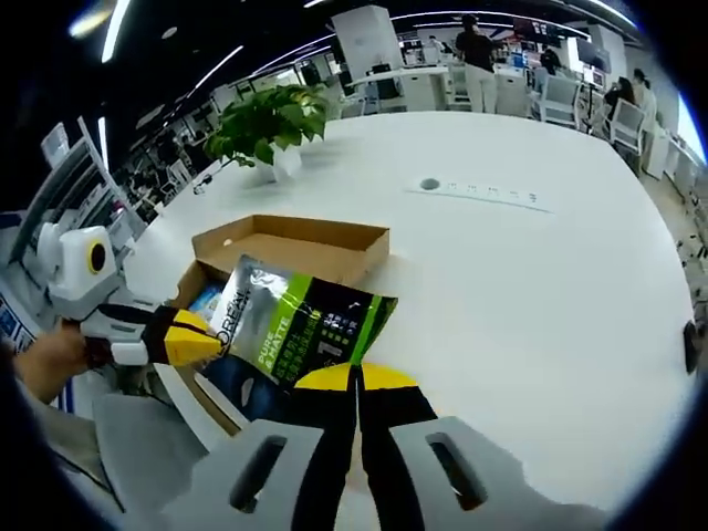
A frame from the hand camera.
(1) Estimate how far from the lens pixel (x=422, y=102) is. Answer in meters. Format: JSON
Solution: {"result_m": 2.358}
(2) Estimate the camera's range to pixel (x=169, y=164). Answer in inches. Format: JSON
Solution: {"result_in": 152.1}
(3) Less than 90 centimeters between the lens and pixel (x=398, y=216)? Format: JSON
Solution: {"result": true}
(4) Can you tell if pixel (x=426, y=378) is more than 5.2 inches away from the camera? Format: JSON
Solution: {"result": true}
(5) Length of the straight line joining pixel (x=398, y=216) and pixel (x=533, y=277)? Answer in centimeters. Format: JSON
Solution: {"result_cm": 24.5}
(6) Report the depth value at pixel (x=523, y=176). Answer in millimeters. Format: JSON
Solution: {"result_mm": 379}
